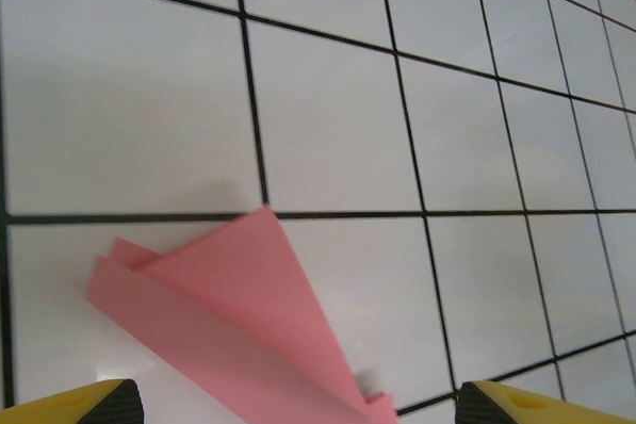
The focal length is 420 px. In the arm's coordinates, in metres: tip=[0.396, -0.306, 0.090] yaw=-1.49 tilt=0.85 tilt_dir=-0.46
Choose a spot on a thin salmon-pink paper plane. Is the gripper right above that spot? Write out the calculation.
Thin salmon-pink paper plane: pixel (225, 307)
Spot straight below the gripper: (192, 378)
Error right in the picture ≈ 0.011 m
Error up in the picture ≈ 0.027 m
Picture right, in the arm's axes = (cos(yaw), sin(yaw)) = (cos(-1.49), sin(-1.49)) = (0.081, -0.997)
Picture up, in the arm's axes = (-sin(yaw), cos(yaw)) = (0.997, 0.081)
Move = error right × picture right + error up × picture up = 0.011 × (0.081, -0.997) + 0.027 × (0.997, 0.081) = (0.028, -0.009) m
Target = tip + move = (0.396, -0.306) + (0.028, -0.009) = (0.424, -0.315) m
Length of the move = √(0.028² + (-0.009)²) = 0.029 m
Lined up (within 0.02 m)? 0.029 ≥ 0.02, so no
